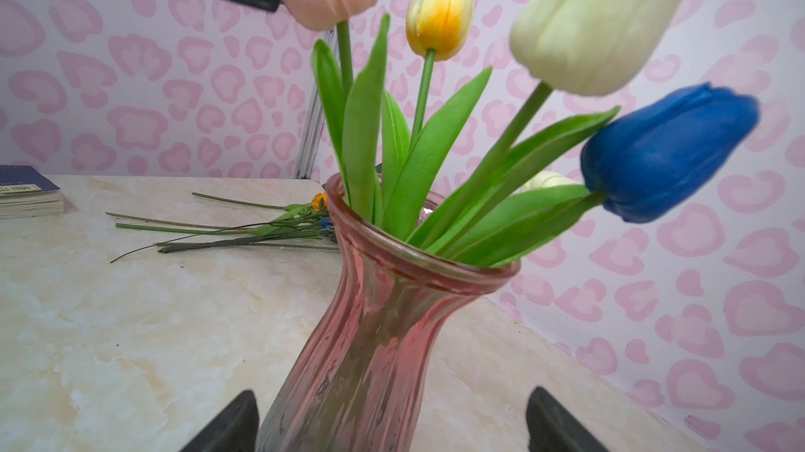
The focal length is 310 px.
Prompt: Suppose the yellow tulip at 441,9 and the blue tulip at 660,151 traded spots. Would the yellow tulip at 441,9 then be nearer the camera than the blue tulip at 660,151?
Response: Yes.

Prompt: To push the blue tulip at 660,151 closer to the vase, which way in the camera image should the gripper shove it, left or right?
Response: Left.

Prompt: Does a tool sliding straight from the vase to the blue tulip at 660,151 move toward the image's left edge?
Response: No.

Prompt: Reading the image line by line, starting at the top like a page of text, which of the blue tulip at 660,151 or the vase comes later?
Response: The vase.

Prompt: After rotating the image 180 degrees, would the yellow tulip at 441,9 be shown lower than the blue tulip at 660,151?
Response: Yes.

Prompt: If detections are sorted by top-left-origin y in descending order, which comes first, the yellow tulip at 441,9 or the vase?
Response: The vase.

